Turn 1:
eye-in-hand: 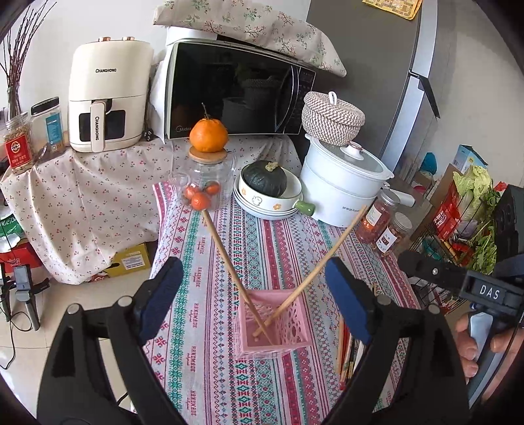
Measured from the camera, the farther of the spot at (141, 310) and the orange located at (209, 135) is the orange located at (209, 135).
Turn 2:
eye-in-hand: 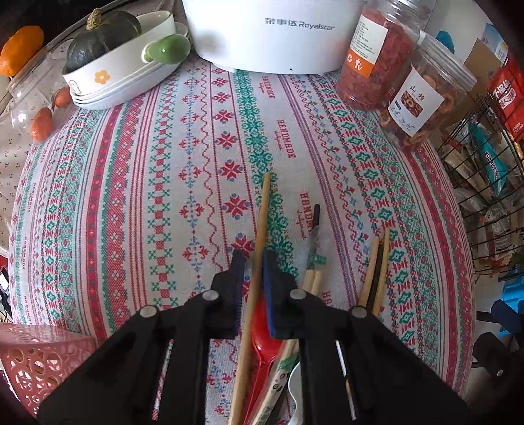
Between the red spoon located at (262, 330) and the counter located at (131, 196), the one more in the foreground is the red spoon.
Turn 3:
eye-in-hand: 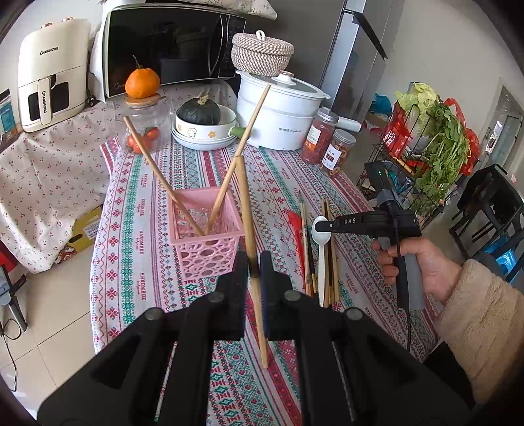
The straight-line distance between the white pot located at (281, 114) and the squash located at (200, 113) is 19 centimeters.
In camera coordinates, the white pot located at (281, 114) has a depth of 43 centimeters.
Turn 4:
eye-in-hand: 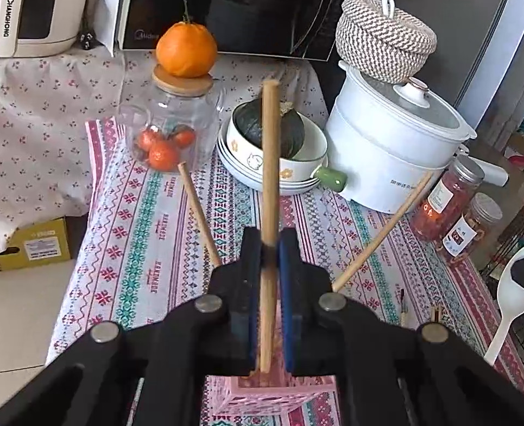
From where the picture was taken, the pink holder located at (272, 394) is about 19 centimeters away.
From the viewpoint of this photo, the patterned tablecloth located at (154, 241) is 36 centimeters away.
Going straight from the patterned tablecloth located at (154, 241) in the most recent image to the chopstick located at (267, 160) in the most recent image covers 27 centimeters.
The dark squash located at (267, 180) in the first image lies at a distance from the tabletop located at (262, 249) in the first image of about 14 centimeters.
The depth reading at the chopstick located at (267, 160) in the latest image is 13 centimeters.
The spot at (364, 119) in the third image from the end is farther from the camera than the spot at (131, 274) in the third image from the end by 5 centimeters.
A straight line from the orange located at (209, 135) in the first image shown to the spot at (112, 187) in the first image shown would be 32 centimeters long.
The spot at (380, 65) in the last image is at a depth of 44 centimeters.
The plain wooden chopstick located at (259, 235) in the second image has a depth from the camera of 13 centimeters.
